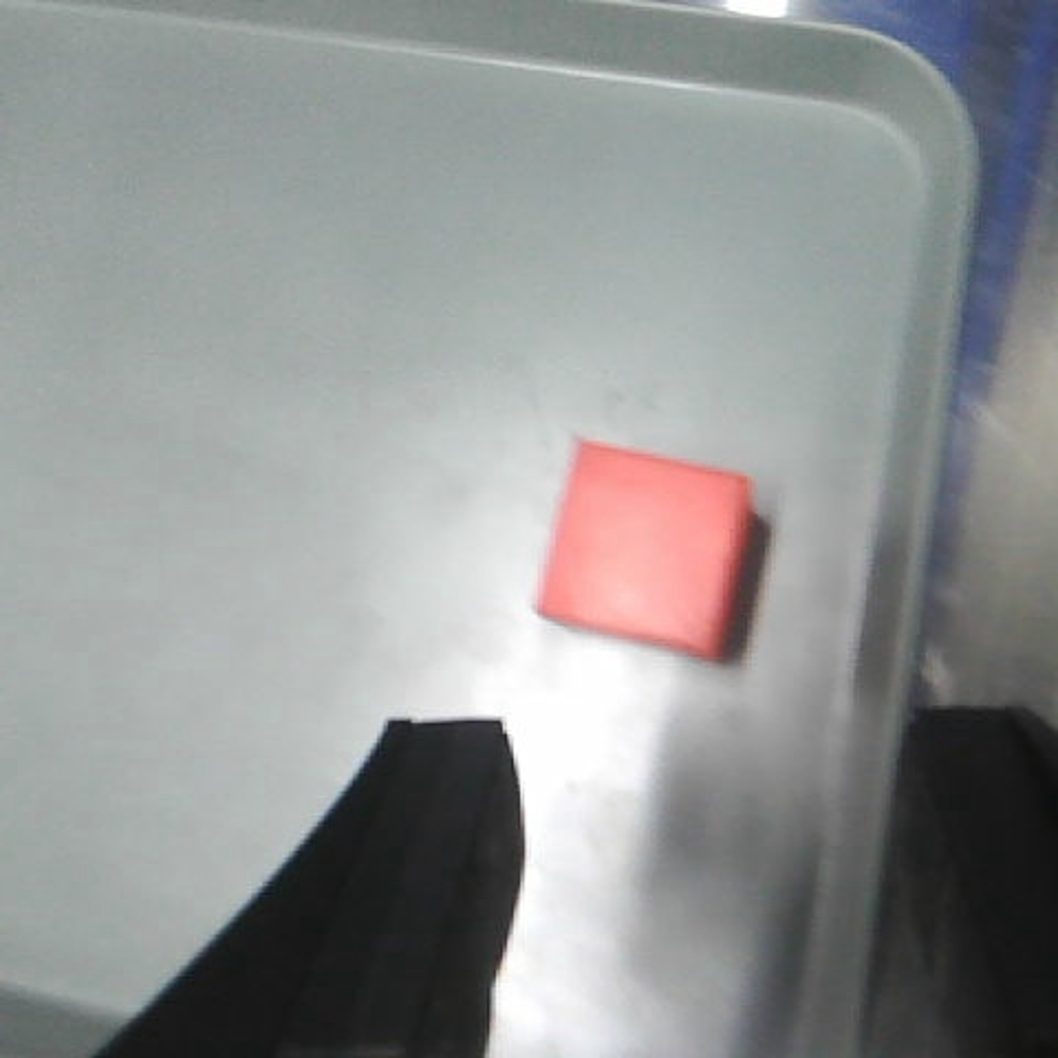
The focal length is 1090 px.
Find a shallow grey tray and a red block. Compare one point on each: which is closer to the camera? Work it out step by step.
Shallow grey tray: at (327, 263), depth ≈ 26.2 cm
Red block: at (655, 530), depth ≈ 20.7 cm
Comparison: 20.7 < 26.2
Answer: red block
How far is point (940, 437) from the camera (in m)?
0.229
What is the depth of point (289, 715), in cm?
24.1
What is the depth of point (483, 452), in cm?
25.0
